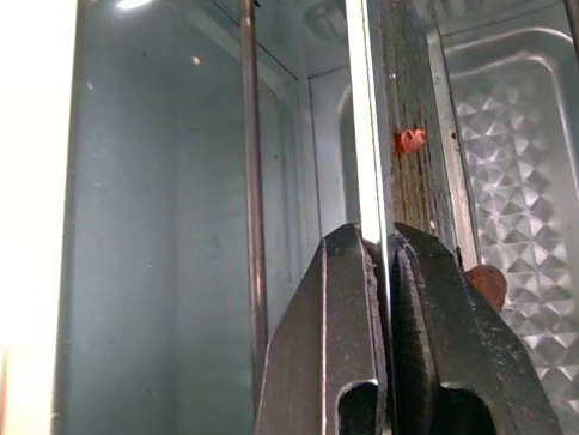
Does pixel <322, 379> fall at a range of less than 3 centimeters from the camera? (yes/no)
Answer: no
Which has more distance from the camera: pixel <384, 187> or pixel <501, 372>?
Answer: pixel <384, 187>
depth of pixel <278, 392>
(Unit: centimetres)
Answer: 6.2
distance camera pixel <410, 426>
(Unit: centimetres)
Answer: 6.5
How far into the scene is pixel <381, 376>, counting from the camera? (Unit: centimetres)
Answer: 6.1
